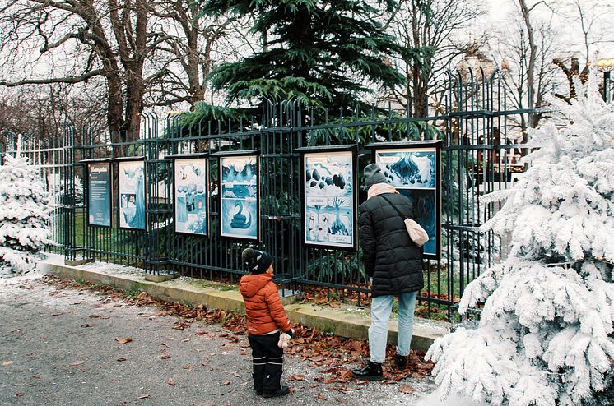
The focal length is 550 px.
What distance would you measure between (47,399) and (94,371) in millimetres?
701

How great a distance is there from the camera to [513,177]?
407 centimetres

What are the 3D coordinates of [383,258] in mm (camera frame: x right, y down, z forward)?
(731, 528, 5184)

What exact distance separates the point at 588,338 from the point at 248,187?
535 centimetres

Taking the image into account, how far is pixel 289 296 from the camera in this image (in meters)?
7.30

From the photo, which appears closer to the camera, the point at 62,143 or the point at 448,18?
the point at 62,143

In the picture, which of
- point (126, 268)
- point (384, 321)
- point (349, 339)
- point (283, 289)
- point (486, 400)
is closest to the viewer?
point (486, 400)

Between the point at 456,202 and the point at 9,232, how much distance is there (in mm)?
8885

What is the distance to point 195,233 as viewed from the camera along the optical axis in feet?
28.1

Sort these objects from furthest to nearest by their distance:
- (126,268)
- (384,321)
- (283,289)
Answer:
(126,268), (283,289), (384,321)

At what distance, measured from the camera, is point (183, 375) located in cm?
545

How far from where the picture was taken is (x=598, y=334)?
314 cm

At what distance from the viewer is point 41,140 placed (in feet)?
43.4

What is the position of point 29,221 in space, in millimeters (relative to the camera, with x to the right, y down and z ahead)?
(-5906, 394, 11602)

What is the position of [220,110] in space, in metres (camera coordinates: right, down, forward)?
(-1.51, -1.63, 9.59)

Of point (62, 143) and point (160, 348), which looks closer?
point (160, 348)

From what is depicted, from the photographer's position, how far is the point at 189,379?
17.5 ft

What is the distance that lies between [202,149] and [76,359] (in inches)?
194

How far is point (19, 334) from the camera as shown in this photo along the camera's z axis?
7070 millimetres

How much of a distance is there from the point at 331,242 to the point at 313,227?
13.2 inches

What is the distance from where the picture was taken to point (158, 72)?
20.8 m

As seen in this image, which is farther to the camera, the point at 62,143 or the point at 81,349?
the point at 62,143

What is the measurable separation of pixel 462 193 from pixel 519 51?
28.9 m
